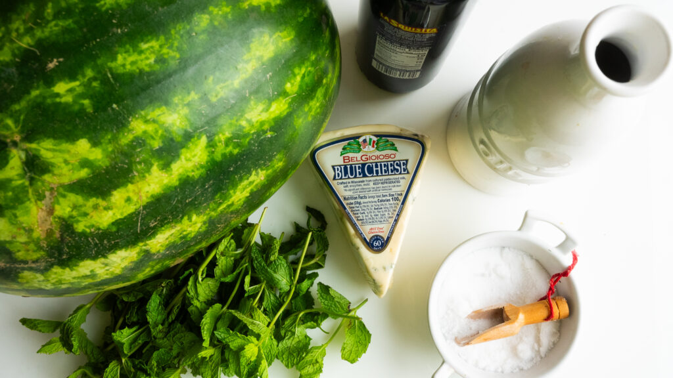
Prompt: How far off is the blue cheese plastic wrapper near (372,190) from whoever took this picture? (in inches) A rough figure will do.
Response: 15 in.

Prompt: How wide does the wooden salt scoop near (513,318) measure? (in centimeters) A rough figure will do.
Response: 2 cm.

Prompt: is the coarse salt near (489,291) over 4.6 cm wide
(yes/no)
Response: Yes.

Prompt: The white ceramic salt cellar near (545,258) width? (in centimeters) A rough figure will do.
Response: 9 cm.

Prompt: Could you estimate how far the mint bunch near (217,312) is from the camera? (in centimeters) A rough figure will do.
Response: 34 cm.

